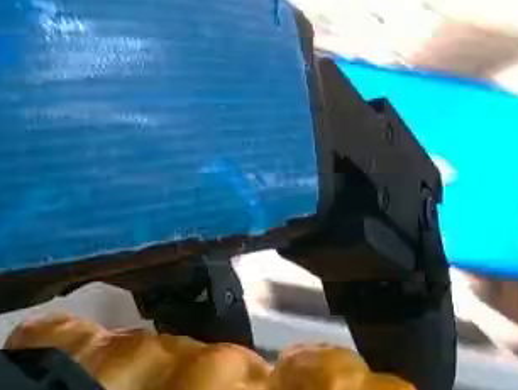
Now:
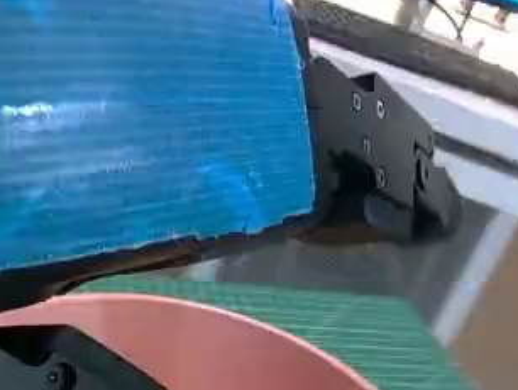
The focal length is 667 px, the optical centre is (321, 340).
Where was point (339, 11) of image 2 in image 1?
[308, 291]
